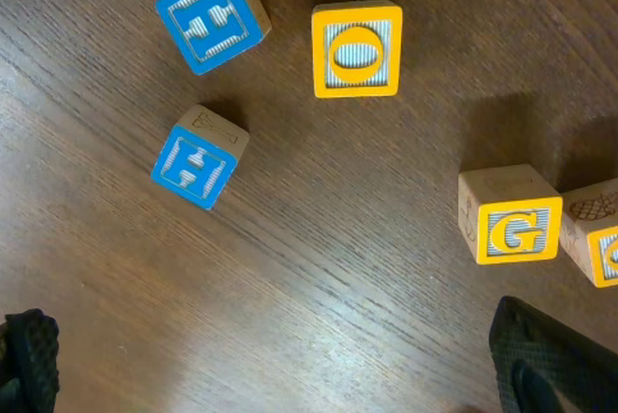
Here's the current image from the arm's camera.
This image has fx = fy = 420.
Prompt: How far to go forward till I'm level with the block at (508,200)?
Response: 73 mm.

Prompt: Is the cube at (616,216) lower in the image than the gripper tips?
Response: No.

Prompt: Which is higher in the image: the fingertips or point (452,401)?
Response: The fingertips.

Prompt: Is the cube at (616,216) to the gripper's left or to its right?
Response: Right.

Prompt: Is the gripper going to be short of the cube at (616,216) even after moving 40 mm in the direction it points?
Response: Yes.

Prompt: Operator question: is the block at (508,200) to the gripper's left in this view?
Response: No.

